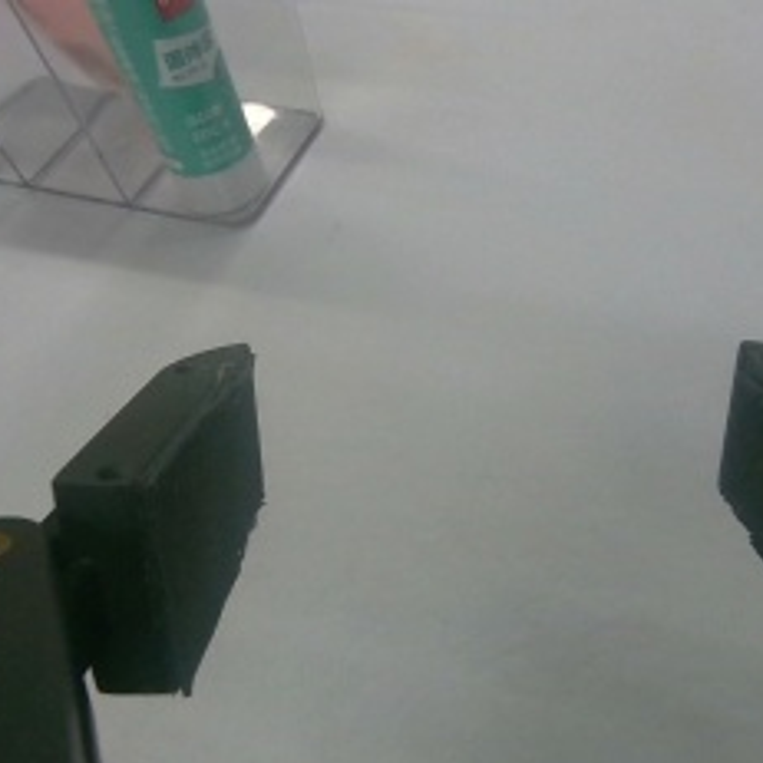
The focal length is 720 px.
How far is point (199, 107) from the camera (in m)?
0.189
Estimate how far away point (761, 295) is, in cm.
18.5
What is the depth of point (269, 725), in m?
0.137
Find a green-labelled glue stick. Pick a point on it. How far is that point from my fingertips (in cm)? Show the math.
Where the fingertips would meet: pixel (498, 437), depth ~ 11.2 cm
Green-labelled glue stick: pixel (203, 104), depth ~ 18.9 cm
Ahead = object depth - fingertip depth = 18.9 - 11.2 = 7.7 cm
Right of the fingertips ~ -7.2 cm
Down from the fingertips ~ -8.4 cm
Distance = sqrt(ahead**2 + right**2 + down**2) = sqrt(7.7**2 + (-7.2)**2 + (-8.4)**2) = 13.5 cm
